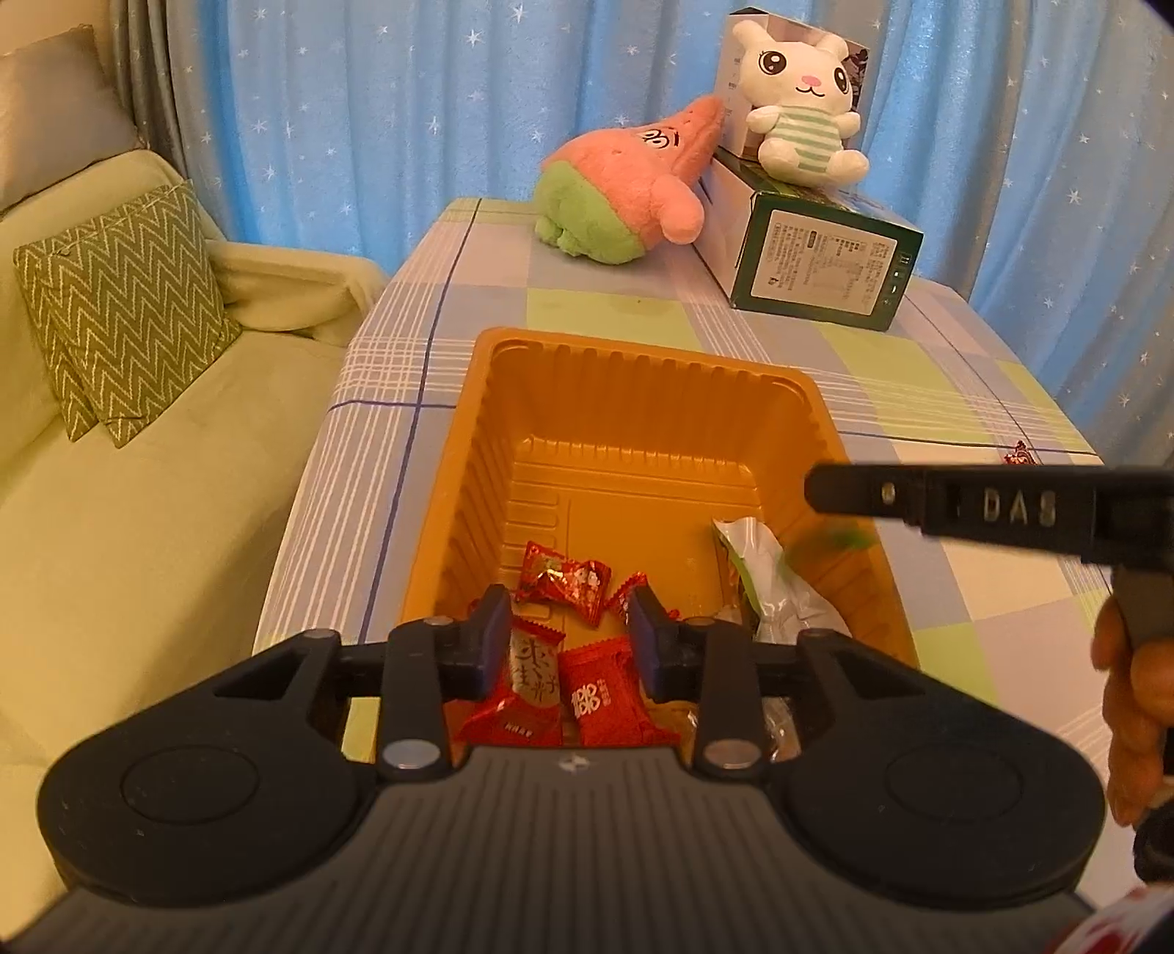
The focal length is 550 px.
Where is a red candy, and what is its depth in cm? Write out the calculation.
Location: (562, 580)
Endpoints: (520, 572), (607, 597)
Size in the image = √((607 - 520)² + (597 - 572)²) = 91 px
Physical size ≈ 4.5 cm
Distance from the camera = focal length · physical size / size in the image = 550 · 4.5 / 91 = 27.2 cm
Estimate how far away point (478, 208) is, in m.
0.643
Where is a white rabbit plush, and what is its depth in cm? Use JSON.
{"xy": [800, 111], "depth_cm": 40.9}
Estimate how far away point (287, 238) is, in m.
1.043
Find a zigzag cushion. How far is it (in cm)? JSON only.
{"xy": [125, 309], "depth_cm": 67.8}
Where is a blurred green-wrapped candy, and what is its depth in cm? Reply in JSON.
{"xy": [830, 544], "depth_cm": 26.3}
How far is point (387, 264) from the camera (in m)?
1.056
